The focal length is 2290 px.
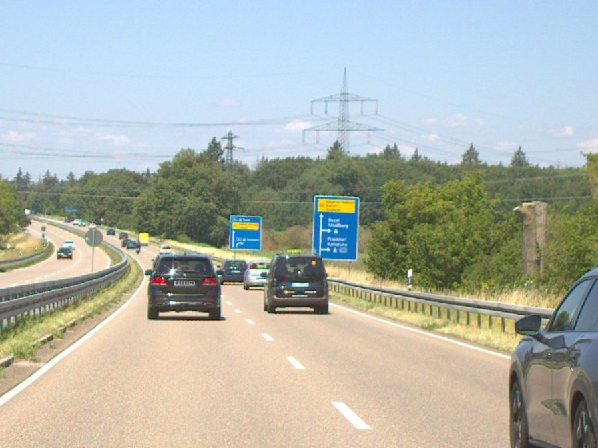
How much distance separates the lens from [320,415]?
22877 millimetres

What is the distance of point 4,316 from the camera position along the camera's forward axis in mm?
37270

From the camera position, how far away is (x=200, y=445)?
747 inches

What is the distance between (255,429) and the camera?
67.8ft

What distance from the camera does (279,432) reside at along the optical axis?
2020 centimetres

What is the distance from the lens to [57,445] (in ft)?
61.9

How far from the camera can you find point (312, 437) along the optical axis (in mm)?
19783

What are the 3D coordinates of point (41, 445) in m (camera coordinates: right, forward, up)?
(-2.13, 18.86, -1.82)

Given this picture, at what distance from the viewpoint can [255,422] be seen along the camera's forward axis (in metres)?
21.7

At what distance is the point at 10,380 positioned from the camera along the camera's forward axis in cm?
2831

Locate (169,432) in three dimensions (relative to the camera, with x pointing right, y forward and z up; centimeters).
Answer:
(-114, 2008, -183)

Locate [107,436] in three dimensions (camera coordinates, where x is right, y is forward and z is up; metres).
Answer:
(-1.66, 19.87, -1.84)
